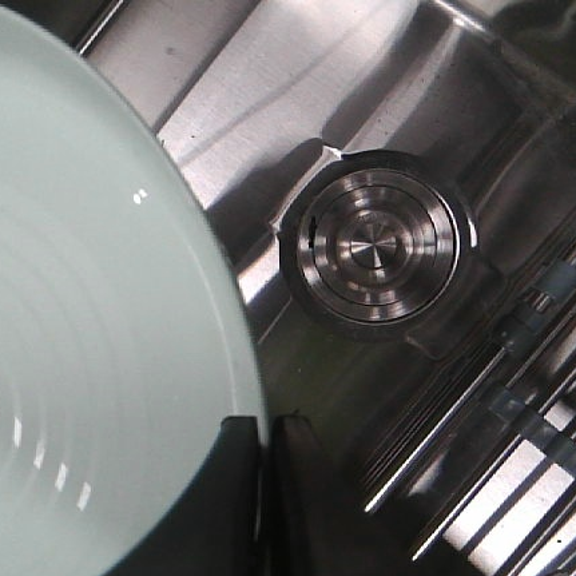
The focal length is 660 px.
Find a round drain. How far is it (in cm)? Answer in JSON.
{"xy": [370, 237], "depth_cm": 45.1}
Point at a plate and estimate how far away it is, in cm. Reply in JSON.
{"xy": [47, 350], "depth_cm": 15.7}
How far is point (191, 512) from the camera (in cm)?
8.3
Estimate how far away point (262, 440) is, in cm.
10.6
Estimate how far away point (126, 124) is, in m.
0.125
